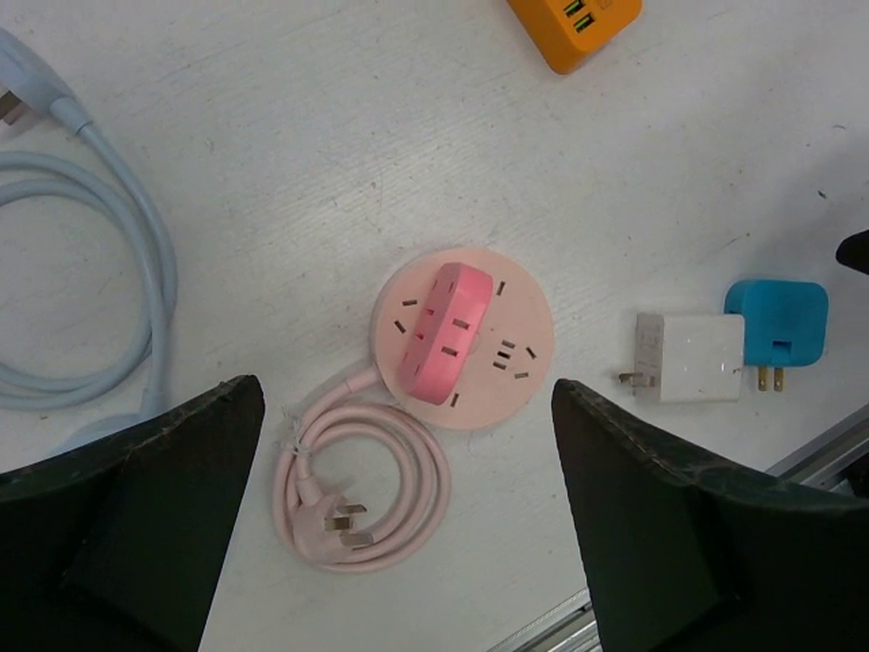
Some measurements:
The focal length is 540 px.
Operator: If rows were numbered upward starting from the bottom edge, which of the orange power strip or the pink plug adapter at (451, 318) would be in a lower-numbered row?
Robot: the pink plug adapter
Operator: Would a gripper entering from the right border of the photo reach the orange power strip sooner than one entering from the left border?
Robot: yes
